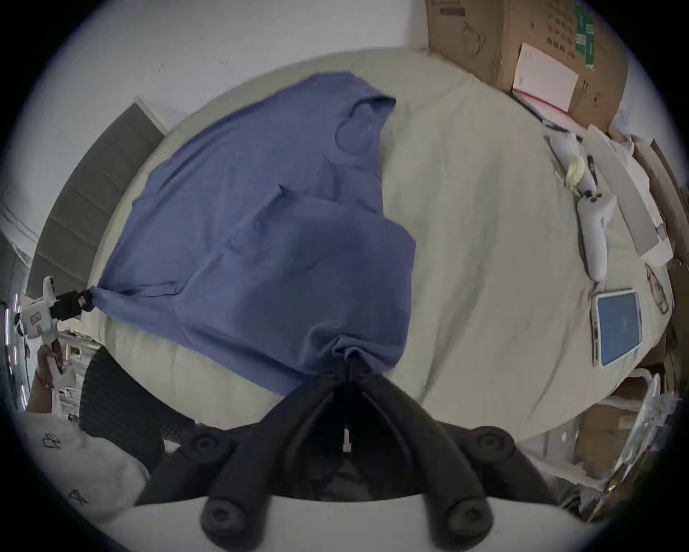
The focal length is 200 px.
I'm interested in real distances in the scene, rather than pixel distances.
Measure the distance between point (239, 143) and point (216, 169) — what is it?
0.052 metres

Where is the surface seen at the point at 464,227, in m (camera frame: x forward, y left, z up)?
(0.148, -0.100, 0.041)

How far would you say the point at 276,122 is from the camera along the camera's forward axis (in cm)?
23.3

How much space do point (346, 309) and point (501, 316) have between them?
0.115 metres

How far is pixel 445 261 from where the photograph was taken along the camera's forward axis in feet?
0.467

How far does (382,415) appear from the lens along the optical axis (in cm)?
6.4

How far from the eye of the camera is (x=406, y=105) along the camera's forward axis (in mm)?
229

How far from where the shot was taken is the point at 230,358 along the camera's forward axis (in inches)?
5.44

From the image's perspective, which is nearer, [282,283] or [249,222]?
[282,283]

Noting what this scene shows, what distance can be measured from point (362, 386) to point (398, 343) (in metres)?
0.057

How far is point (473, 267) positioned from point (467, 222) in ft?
0.136

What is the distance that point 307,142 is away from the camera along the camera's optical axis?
0.664 ft

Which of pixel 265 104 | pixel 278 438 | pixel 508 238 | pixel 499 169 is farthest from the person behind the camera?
pixel 265 104

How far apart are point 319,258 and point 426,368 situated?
0.358ft

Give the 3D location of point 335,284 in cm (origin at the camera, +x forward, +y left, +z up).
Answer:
(14.0, 0.6, -0.6)

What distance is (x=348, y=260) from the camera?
0.146m

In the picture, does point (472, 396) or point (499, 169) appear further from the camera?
point (499, 169)

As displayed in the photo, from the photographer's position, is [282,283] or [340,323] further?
[282,283]

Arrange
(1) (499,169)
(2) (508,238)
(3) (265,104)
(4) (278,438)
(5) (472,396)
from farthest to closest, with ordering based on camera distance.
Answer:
(3) (265,104)
(1) (499,169)
(2) (508,238)
(5) (472,396)
(4) (278,438)

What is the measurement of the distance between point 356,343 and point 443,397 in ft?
0.236

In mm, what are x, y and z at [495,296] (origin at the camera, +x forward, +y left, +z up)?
(125, -113, -15)

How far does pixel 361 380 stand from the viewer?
0.081 m

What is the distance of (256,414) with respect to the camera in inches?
5.05
